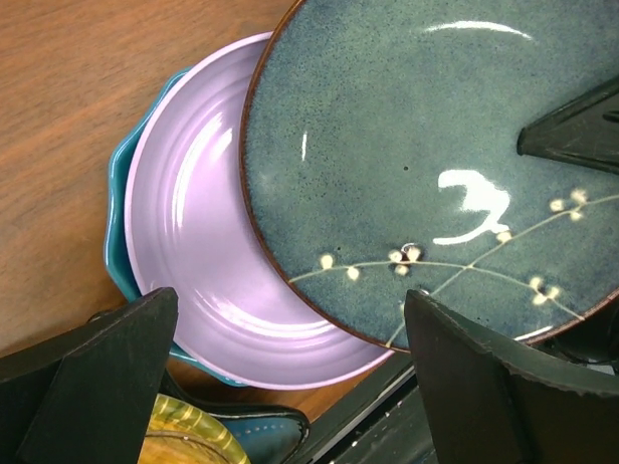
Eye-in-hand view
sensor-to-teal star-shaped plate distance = 19 cm
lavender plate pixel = <210, 281>
